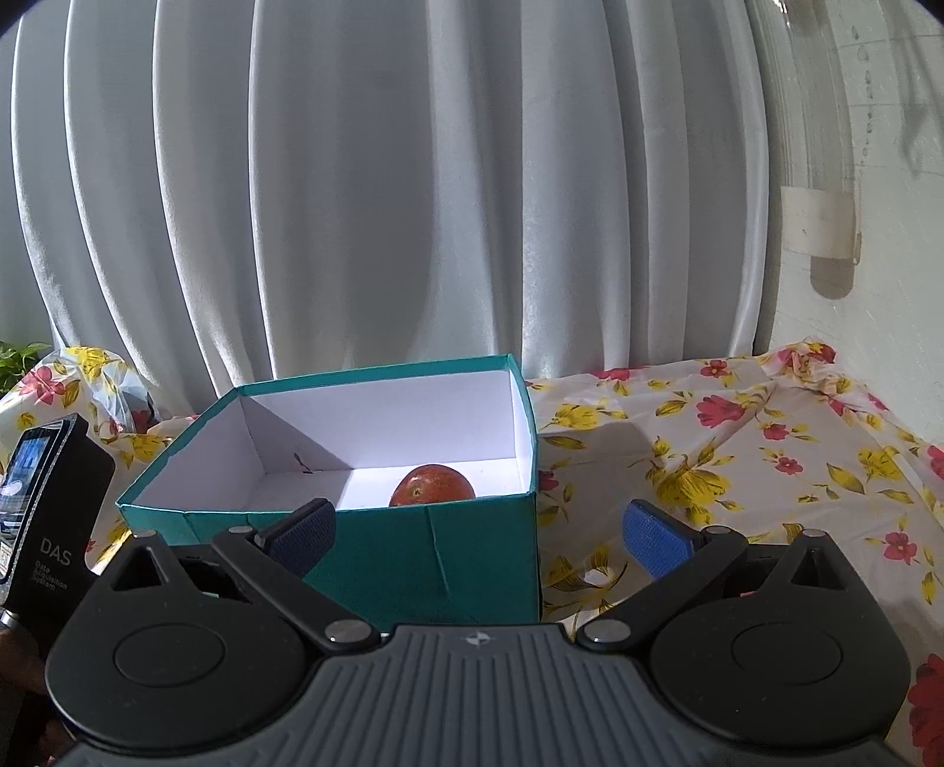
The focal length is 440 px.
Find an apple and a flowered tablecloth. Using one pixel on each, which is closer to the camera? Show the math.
Apple: at (433, 485), depth ≈ 31.7 cm
Flowered tablecloth: at (737, 448), depth ≈ 39.7 cm
Comparison: 31.7 < 39.7
Closer: apple
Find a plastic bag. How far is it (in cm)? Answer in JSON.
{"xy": [112, 395], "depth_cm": 50.2}
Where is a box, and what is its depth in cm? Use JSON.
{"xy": [377, 548], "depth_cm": 22.1}
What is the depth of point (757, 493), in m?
0.329
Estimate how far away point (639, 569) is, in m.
0.284
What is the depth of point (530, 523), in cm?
21.6
